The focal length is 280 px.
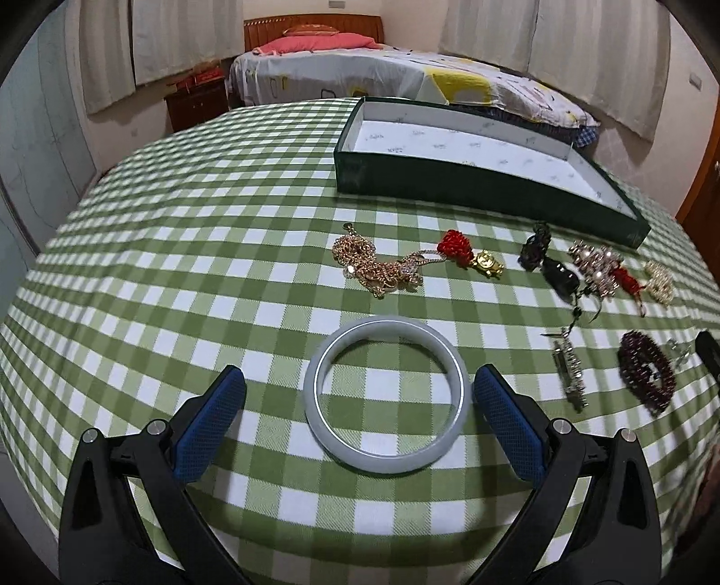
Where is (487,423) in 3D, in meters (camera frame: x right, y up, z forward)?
(0.055, -0.058, 0.102)

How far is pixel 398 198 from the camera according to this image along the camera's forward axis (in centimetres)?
20.3

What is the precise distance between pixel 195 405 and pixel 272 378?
0.041 metres

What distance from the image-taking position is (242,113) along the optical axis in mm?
383

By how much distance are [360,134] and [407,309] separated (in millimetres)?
243

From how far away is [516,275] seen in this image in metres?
0.156

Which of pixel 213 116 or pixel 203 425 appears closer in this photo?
pixel 203 425

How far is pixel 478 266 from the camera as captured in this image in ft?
0.515

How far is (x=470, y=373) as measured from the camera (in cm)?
11.7

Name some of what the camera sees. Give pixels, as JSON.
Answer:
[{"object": "pale grey bangle", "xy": [386, 394]}, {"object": "gold chain", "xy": [376, 265]}]

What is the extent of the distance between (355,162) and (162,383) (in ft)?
0.595

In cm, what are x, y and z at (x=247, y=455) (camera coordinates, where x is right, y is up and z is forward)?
(-4.6, -6.7, 9.2)

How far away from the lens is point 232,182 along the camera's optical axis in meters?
0.222

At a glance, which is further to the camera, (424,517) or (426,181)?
(426,181)

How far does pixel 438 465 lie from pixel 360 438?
0.110ft

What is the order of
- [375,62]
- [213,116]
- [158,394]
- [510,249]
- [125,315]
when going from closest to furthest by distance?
[158,394], [125,315], [510,249], [375,62], [213,116]

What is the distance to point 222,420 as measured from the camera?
0.085m

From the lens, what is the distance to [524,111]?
628 mm
